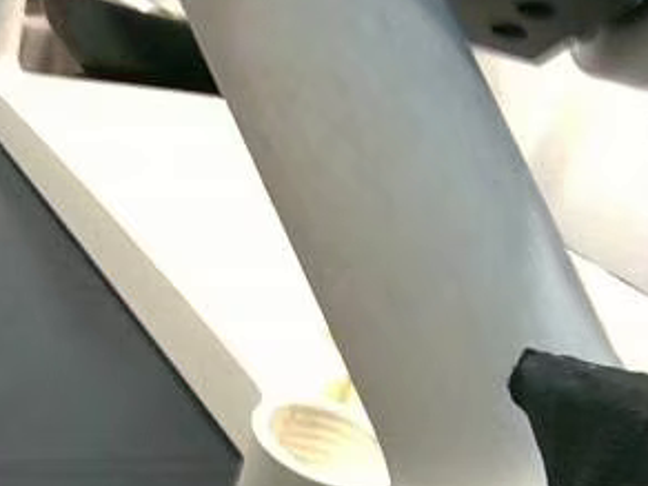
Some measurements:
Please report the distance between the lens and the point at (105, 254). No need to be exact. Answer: 0.49 meters
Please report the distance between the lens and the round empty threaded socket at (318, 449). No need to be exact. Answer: 0.34 meters
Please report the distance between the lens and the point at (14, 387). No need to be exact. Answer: 0.36 meters
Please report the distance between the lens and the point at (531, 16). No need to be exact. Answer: 0.19 meters
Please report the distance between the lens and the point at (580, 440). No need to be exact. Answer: 0.10 meters
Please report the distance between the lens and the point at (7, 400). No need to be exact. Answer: 0.35 meters
